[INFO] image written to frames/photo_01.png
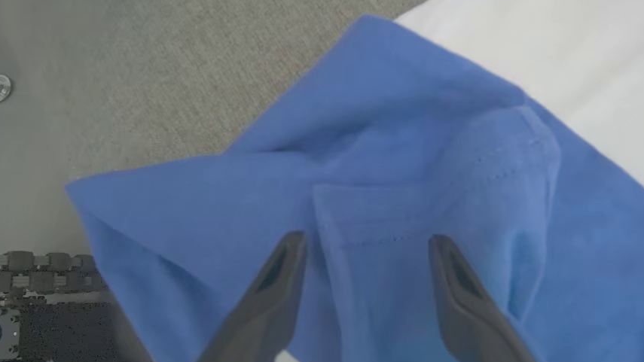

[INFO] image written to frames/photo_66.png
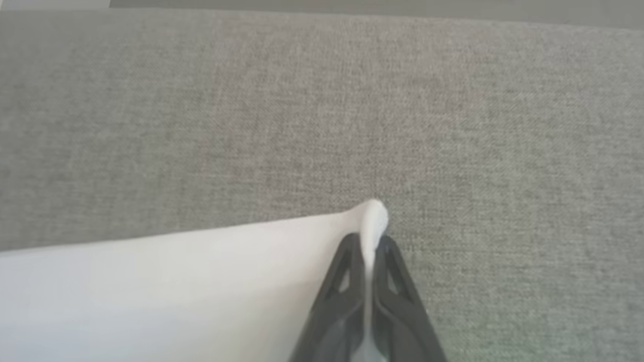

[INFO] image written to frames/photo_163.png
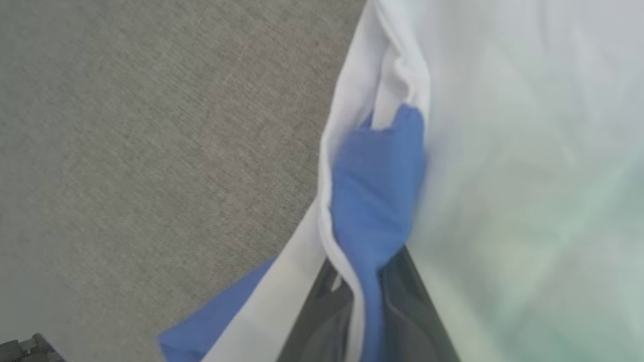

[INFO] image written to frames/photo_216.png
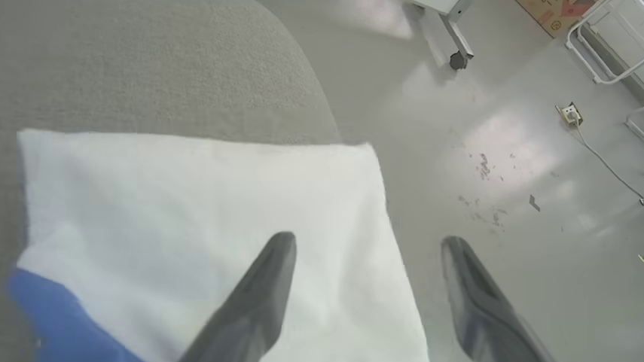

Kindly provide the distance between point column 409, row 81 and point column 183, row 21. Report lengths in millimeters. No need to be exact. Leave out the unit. 964
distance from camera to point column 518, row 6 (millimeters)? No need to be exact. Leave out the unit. 2124
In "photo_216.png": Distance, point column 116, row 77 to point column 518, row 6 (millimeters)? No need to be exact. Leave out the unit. 2455
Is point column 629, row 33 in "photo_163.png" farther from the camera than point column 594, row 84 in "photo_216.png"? No
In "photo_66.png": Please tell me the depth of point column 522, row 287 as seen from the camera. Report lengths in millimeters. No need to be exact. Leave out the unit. 89
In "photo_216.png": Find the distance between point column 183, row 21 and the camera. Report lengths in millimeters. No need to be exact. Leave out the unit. 306
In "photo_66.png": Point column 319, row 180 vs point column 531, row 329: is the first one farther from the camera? Yes
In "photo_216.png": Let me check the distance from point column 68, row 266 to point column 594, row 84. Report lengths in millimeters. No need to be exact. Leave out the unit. 2636
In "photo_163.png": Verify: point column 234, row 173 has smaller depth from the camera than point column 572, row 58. No
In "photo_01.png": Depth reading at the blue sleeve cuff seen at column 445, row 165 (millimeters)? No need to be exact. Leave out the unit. 122
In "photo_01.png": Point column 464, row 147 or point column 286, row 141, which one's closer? point column 464, row 147
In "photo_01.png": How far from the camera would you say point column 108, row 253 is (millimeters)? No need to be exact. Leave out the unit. 148
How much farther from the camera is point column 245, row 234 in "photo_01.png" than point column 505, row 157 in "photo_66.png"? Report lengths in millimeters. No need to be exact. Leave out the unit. 25
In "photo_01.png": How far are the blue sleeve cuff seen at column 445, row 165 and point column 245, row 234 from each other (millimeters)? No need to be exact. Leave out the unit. 73
